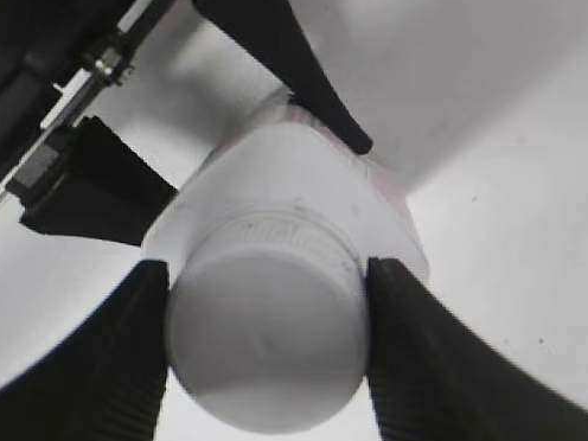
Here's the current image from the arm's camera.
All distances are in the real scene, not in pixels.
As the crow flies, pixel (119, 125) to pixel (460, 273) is 14.9cm.
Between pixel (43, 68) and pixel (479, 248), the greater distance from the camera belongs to pixel (479, 248).
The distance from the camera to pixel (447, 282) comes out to 23.3cm.
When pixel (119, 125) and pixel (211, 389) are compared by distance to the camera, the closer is pixel (211, 389).
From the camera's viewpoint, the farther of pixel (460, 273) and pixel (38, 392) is pixel (460, 273).
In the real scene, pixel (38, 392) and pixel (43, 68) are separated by 7.6cm, point to point.
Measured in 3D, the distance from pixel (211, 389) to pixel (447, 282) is 14.1cm.
